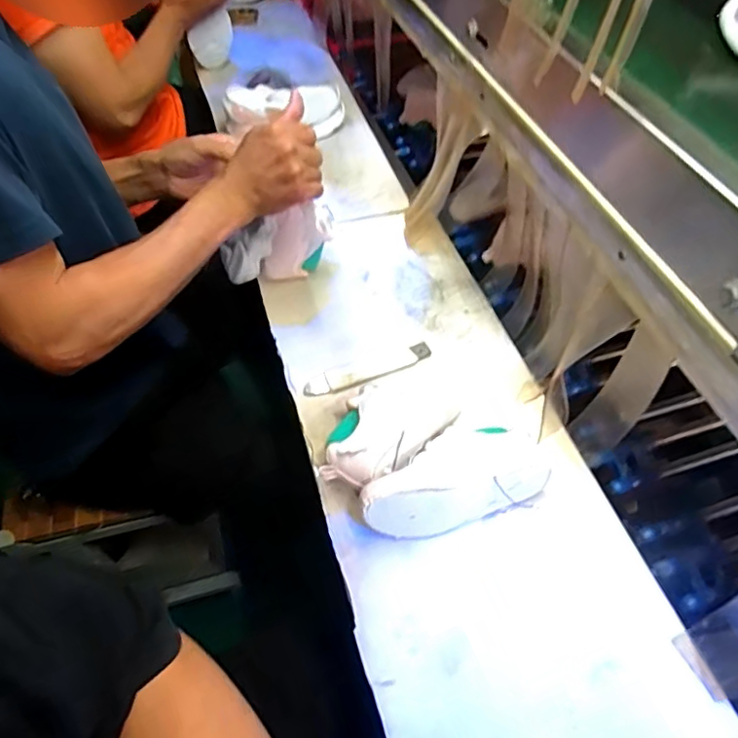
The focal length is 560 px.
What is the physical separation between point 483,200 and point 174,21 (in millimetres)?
689

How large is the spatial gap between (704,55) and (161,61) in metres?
0.879

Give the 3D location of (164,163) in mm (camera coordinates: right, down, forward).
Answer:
(-253, -254, 688)

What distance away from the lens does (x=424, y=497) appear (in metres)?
0.526

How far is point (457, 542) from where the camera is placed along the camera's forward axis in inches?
22.07

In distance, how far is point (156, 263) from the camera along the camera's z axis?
1.819 feet

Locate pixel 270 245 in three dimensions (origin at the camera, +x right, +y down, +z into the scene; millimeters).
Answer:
(-129, -161, 730)

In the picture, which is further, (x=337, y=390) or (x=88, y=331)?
(x=337, y=390)

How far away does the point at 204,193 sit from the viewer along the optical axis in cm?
60.5

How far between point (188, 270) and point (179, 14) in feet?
2.488

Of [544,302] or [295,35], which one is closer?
[544,302]

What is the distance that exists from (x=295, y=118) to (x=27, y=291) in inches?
13.14

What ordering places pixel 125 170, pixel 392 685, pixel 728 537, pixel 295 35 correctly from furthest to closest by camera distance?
pixel 295 35 > pixel 125 170 > pixel 728 537 > pixel 392 685

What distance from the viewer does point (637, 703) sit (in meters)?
0.481

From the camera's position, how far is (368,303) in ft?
2.523

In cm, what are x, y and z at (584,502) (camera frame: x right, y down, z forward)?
(23.1, 14.3, 59.8)

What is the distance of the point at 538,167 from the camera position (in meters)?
0.605

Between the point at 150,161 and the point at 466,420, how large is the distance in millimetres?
500

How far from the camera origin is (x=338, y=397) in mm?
663

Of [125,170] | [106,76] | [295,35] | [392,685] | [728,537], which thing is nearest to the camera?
[392,685]

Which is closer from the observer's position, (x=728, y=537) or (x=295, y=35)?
(x=728, y=537)

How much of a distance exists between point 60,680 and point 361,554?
1.041ft

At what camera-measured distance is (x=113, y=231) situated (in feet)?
2.127
